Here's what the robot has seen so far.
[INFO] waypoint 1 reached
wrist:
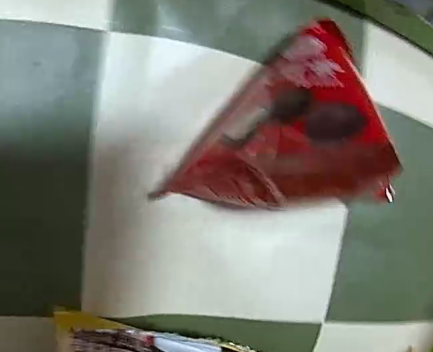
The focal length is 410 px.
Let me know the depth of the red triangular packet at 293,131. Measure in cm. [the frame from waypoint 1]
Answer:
10.3 centimeters.
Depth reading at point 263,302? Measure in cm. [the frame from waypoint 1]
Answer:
10.9 centimeters.
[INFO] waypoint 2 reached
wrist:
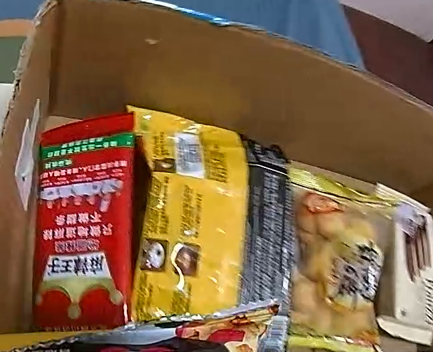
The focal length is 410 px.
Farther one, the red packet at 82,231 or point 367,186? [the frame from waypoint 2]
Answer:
Point 367,186.
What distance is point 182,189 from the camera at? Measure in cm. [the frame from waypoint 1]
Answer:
9.9 centimeters.
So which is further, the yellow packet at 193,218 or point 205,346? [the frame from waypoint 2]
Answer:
The yellow packet at 193,218.
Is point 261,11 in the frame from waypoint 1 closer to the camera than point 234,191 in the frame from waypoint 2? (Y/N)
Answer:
Y.
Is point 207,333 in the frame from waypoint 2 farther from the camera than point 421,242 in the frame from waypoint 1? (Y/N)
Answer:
N.
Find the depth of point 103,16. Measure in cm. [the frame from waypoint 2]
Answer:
18.1 centimeters.
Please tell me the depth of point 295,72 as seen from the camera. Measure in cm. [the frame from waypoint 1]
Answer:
10.7 centimeters.
